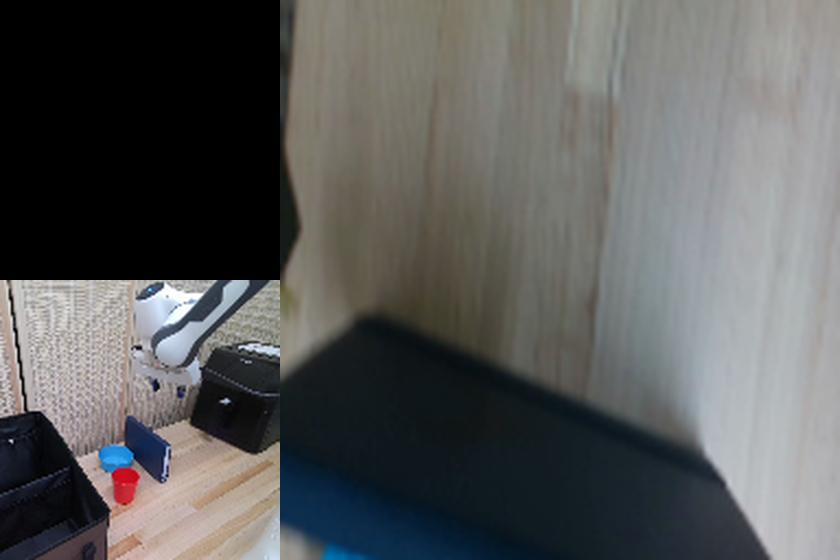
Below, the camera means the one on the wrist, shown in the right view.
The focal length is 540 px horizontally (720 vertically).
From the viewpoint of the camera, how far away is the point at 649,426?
1.051 feet

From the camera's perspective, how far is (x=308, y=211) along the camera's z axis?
0.315m

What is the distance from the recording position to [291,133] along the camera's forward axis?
0.311 metres

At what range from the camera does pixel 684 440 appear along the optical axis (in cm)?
32.1

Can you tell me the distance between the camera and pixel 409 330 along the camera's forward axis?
12.49 inches

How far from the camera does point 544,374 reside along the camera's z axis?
319mm
